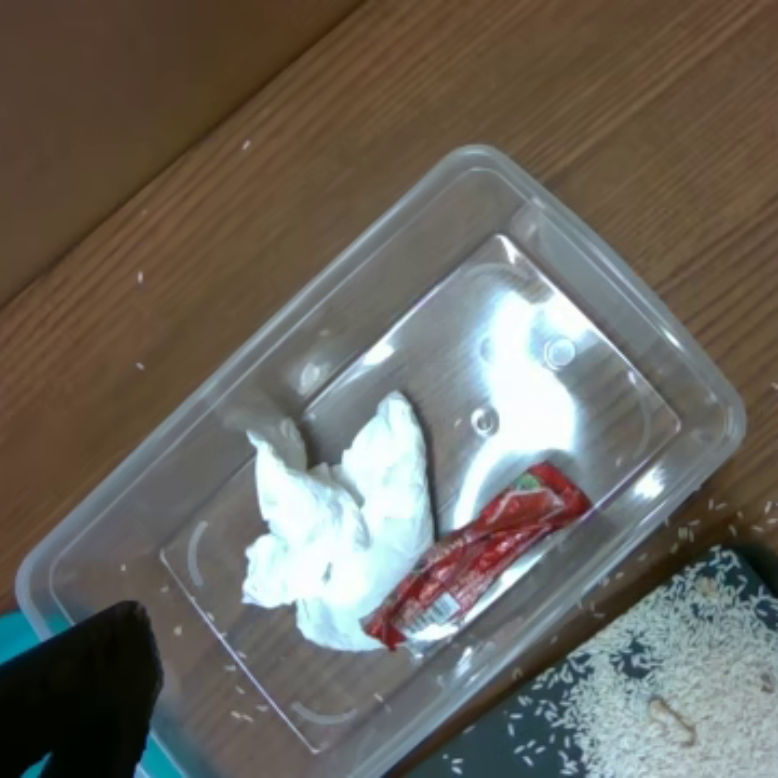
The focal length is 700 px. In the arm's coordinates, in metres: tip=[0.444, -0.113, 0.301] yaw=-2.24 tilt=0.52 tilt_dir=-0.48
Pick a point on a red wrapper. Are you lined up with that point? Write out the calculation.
Red wrapper: pixel (541, 504)
Where the gripper would land: (549, 492)
Gap right in the picture ≈ -0.004 m
Gap up in the picture ≈ -0.007 m
Picture right, in the arm's axes = (cos(yaw), sin(yaw)) = (cos(-2.24), sin(-2.24)) = (-0.620, -0.784)
Picture up, in the arm's axes = (-sin(yaw), cos(yaw)) = (0.784, -0.620)
Move = gap right × picture right + gap up × picture up = -0.004 × (-0.620, -0.784) + (-0.007) × (0.784, -0.620) = (-0.003, 0.007) m
New position = tip + move = (0.444, -0.113) + (-0.003, 0.007) = (0.441, -0.106) m
Length of the move = √((-0.003)² + 0.007²) = 0.008 m
Lined up (within 0.02 m)? 0.008 < 0.02, so yes
